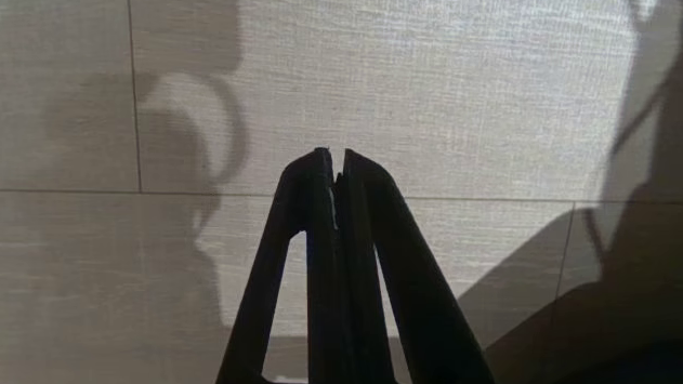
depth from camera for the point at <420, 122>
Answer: Around 44.6 centimeters.
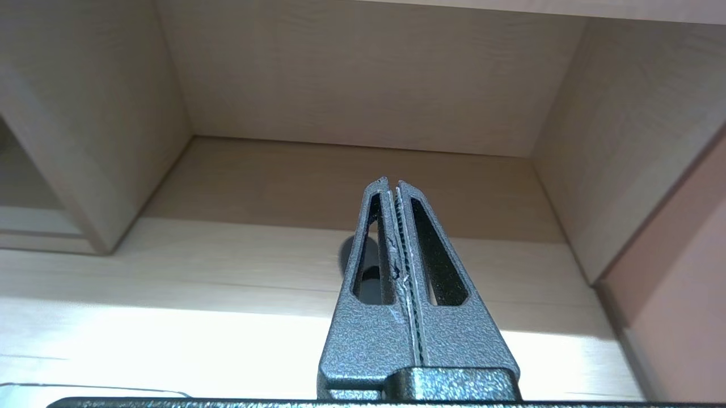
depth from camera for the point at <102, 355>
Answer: Around 71.8 centimeters.
